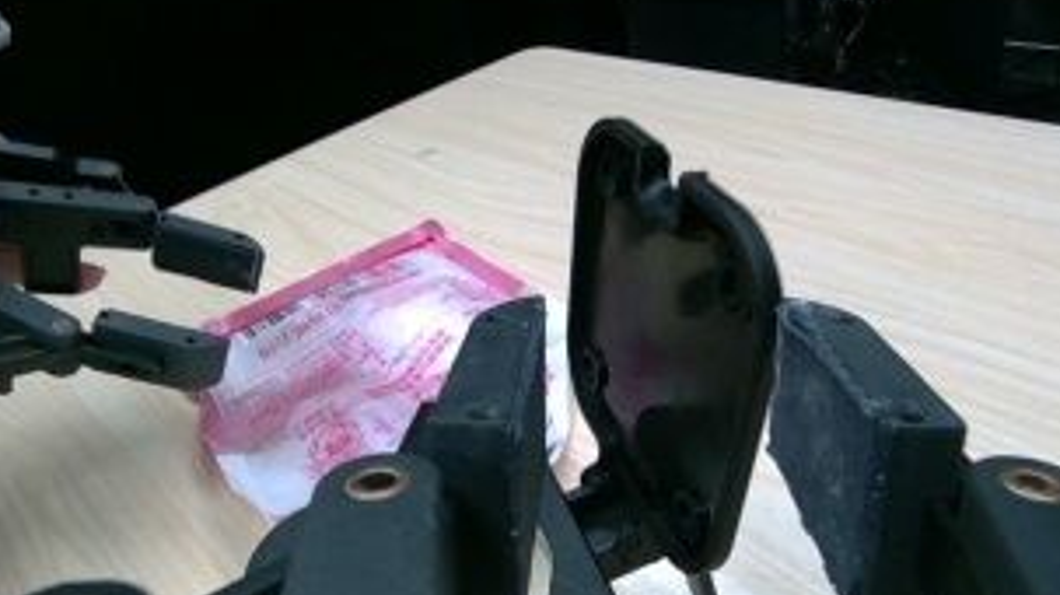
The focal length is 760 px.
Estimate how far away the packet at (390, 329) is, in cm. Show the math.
True span ≈ 15.1 cm
Edges: (208, 442), (494, 266)
Span in pixels = √((494 - 208)² + (442 - 266)²) = 336 px
Distance from the camera = focal length · true span / span in pixels = 760 · 15.1 / 336 = 34.2 cm
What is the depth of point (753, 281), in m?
0.089
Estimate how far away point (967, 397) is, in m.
0.295
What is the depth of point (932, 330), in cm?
32.9
